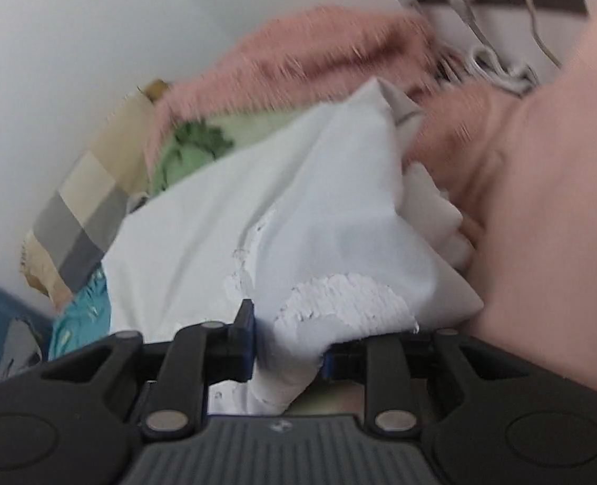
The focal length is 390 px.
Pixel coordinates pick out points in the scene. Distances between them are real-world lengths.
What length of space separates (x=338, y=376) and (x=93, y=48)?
4.317ft

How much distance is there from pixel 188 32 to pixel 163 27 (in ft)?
0.294

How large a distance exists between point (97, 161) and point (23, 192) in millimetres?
405

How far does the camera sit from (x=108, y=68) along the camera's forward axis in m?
1.075

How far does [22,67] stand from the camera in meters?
0.947

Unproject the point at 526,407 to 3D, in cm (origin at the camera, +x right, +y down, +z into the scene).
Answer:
(4.1, 3.0, 5.7)

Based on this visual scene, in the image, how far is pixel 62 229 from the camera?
1.015 m

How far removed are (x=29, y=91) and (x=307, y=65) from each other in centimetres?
118.6

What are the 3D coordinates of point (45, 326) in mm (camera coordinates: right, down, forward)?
(-1020, 359, 1334)

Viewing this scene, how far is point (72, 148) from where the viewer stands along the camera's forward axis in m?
1.135

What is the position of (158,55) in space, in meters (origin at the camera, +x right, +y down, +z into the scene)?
(-0.457, -0.607, 1.124)

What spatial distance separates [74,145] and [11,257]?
52.1 cm

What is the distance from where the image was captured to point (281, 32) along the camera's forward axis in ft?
0.988

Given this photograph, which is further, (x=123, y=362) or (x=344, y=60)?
(x=344, y=60)

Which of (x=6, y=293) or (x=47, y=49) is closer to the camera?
(x=47, y=49)

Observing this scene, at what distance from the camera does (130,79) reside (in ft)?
3.672

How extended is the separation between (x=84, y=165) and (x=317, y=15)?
970 millimetres

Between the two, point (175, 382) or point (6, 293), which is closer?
point (175, 382)

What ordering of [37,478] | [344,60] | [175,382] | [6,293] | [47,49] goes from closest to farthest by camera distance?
[37,478], [175,382], [344,60], [47,49], [6,293]

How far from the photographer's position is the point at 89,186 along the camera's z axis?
3.294ft

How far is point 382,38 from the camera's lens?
0.275 meters

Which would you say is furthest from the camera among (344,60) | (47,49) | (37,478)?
(47,49)

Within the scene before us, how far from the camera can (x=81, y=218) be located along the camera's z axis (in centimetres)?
99.9
